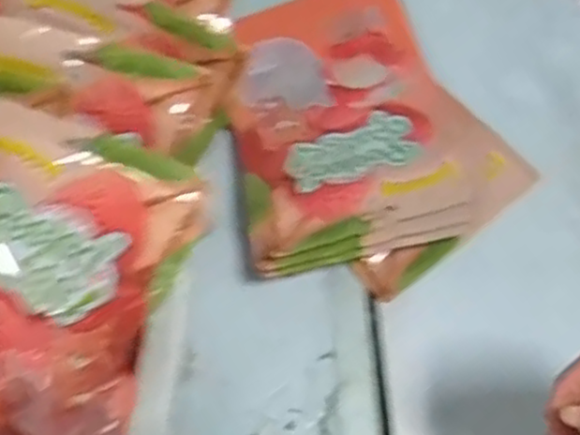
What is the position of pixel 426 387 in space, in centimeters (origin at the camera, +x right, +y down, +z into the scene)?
(9.2, 11.1, 47.7)

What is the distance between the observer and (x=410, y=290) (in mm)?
497

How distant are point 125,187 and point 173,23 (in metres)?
0.112

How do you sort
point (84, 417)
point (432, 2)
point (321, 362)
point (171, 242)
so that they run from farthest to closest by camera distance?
point (432, 2), point (321, 362), point (84, 417), point (171, 242)

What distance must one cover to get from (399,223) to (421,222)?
0.049 ft

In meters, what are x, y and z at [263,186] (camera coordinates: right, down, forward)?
(-0.017, -0.024, 0.528)

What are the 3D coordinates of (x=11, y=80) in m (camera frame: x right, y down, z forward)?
(-0.158, -0.080, 0.420)

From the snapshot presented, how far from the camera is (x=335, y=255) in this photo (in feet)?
1.605

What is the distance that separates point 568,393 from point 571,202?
227mm

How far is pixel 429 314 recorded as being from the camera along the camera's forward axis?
1.625 feet

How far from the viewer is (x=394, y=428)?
46.1 cm

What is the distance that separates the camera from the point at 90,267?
0.386 meters

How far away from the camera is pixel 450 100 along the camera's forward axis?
553mm

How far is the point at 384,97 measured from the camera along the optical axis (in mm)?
554

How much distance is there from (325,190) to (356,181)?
23mm

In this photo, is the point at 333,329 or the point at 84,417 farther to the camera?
the point at 333,329

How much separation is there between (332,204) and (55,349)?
199mm

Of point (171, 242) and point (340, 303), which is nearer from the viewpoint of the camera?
point (171, 242)

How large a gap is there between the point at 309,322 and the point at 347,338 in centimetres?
2.9

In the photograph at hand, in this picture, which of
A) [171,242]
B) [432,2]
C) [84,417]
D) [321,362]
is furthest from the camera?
[432,2]

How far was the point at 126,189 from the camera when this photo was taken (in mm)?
393

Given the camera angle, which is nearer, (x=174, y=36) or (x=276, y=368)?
(x=174, y=36)

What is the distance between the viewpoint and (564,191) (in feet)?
1.707
